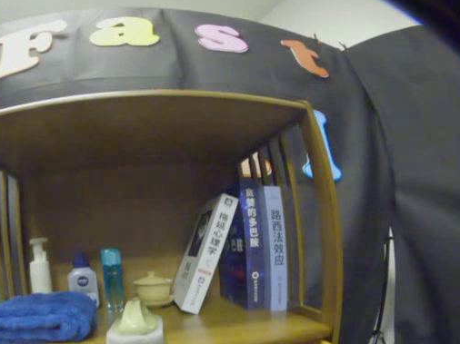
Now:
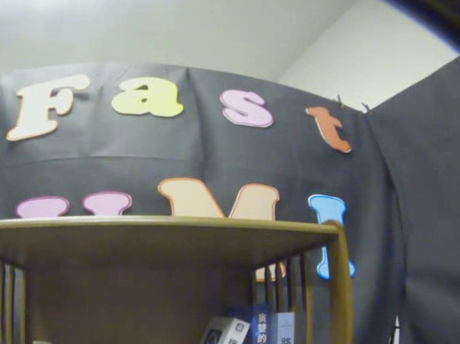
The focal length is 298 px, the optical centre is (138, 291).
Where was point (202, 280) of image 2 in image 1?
[189, 176]
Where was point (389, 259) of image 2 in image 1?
[375, 172]
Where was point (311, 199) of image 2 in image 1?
hidden
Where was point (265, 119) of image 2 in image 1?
[241, 46]
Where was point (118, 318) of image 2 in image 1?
[111, 215]
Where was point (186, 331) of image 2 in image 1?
[179, 225]
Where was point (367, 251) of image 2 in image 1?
[352, 161]
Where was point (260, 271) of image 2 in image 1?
[244, 163]
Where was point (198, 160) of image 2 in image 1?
[177, 76]
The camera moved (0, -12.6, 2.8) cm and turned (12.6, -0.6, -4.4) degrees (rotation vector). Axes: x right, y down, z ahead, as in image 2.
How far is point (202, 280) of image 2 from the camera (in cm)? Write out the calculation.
In image 1: (189, 176)
Lens distortion: too large to triangulate
Estimated depth ≈ 69.1 cm
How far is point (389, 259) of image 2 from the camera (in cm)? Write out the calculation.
In image 1: (375, 172)
Lens distortion: too large to triangulate
Estimated depth ≈ 77.0 cm
